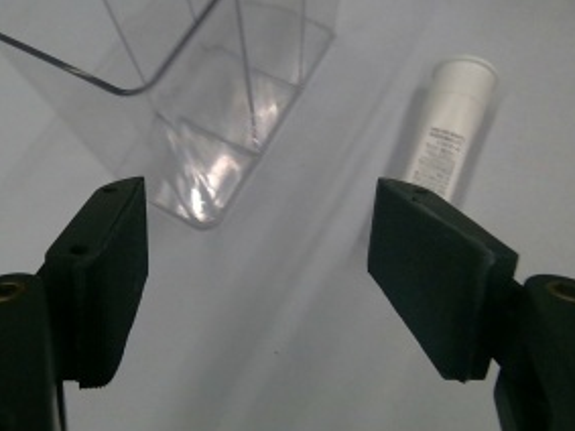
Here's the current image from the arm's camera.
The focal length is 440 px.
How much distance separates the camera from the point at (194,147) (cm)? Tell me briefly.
Seen from the camera, the point at (194,147) lies at a depth of 13.6 cm.

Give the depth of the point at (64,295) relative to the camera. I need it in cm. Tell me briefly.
The point at (64,295) has a depth from the camera of 6.9 cm.

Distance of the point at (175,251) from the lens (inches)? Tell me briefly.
In this image, the depth of the point at (175,251) is roughly 7.6 in.

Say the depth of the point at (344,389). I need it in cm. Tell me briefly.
Along the camera's viewing axis, the point at (344,389) is 17.3 cm out.

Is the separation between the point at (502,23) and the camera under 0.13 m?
No

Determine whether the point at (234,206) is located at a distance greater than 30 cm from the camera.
No

